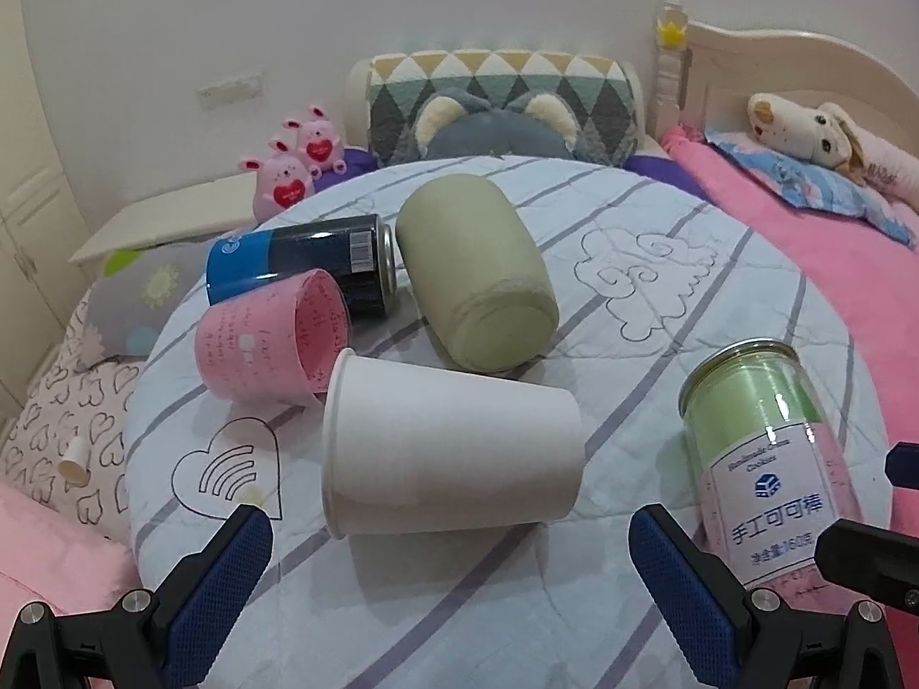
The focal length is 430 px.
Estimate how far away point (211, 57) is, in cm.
89.5
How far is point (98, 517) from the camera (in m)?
0.631
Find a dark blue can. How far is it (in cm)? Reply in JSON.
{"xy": [353, 249], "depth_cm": 23.0}
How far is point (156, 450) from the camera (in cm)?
20.7
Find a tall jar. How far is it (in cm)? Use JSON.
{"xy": [767, 459], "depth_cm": 12.1}
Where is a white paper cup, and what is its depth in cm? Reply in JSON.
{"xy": [423, 449], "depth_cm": 13.5}
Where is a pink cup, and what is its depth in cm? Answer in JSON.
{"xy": [271, 342], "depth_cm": 18.2}
